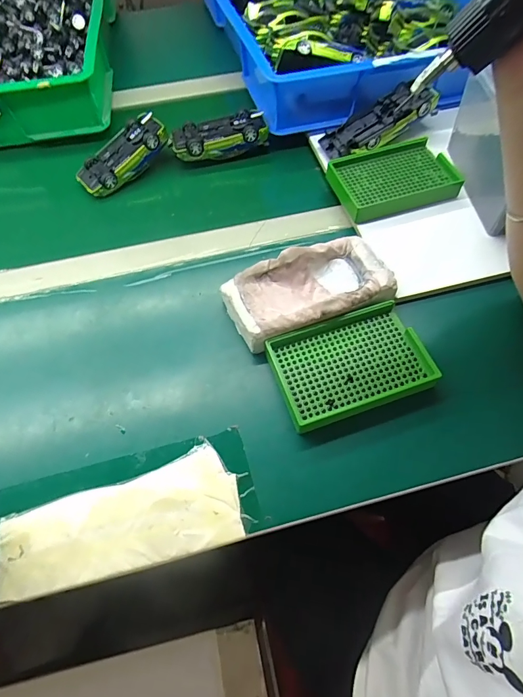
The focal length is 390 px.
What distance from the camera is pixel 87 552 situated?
0.30 meters

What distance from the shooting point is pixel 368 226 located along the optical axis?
0.46m

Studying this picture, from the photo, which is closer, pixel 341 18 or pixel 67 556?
pixel 67 556

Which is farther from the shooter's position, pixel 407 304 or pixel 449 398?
pixel 407 304

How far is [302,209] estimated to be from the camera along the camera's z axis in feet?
1.60

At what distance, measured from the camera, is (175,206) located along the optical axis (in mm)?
606

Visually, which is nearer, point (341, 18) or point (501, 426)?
point (501, 426)

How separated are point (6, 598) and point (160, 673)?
27.1 centimetres

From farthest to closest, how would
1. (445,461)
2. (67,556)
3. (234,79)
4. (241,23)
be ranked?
(234,79) > (241,23) > (445,461) > (67,556)

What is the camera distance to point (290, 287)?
41.0cm

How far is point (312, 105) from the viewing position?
512mm

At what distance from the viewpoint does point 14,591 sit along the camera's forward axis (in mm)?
294

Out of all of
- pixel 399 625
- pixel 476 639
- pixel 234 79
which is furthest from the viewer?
pixel 234 79

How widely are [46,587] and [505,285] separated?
1.648 feet

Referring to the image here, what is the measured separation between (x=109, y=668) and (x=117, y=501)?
0.984 feet

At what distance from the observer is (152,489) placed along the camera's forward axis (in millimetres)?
328

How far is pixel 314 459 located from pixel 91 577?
19.5 cm

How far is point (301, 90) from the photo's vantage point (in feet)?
1.60

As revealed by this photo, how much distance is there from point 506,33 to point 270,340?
0.852 feet

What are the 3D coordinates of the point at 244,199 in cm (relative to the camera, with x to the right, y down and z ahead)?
(-2.6, -21.8, 57.6)

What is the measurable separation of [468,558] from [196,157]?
0.56 metres

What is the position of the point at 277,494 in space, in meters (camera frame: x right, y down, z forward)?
(0.013, 0.121, 0.326)

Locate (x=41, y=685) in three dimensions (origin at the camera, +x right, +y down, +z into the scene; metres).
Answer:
(-0.257, 0.395, 0.460)
